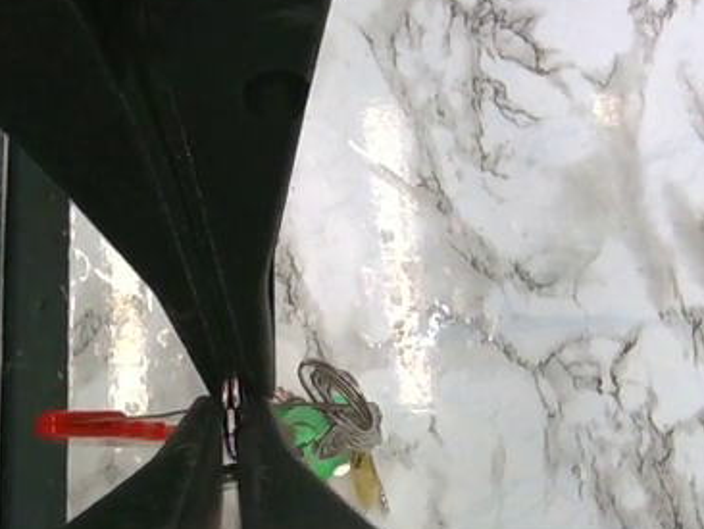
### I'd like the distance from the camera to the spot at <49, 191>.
About 0.345 m.

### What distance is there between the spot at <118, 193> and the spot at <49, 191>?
About 0.272 m.

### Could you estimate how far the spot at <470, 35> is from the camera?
About 0.372 m.

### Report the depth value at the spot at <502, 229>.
About 0.345 m.

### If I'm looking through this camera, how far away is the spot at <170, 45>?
About 0.078 m.

